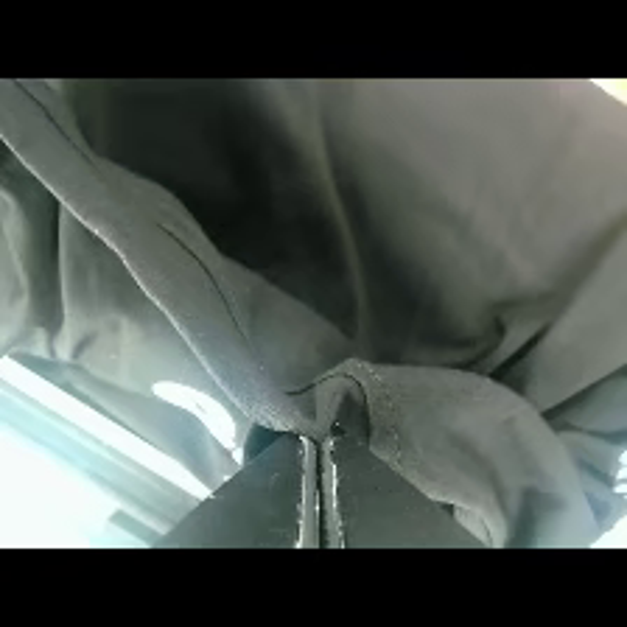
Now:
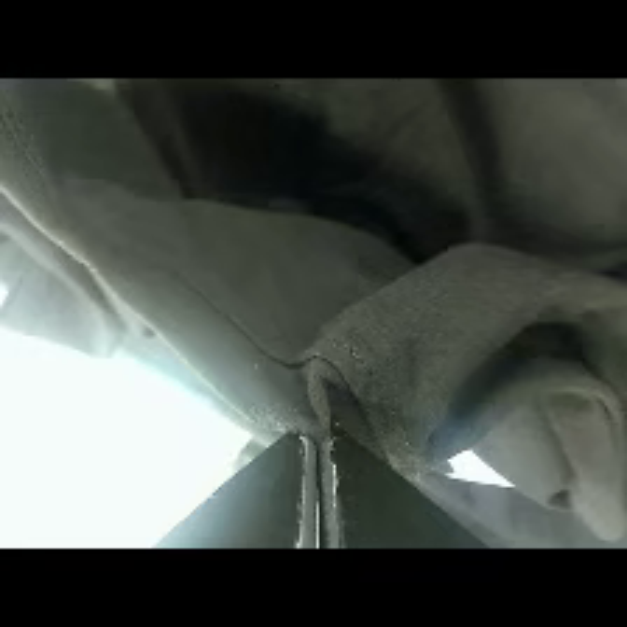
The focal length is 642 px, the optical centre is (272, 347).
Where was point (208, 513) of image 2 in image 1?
on the gripper
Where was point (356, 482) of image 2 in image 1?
on the gripper
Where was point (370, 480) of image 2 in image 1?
on the gripper
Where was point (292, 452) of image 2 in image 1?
on the gripper
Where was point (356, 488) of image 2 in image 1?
on the gripper
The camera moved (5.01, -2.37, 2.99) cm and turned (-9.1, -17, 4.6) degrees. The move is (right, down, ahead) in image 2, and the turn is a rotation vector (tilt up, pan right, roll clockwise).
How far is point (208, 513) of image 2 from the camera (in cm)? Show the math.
Same point in image 1: it moves with the camera, so can't triangulate
Depth ≈ 11.5 cm
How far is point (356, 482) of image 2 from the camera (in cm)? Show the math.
Same point in image 1: it moves with the camera, so can't triangulate
Depth ≈ 12.9 cm
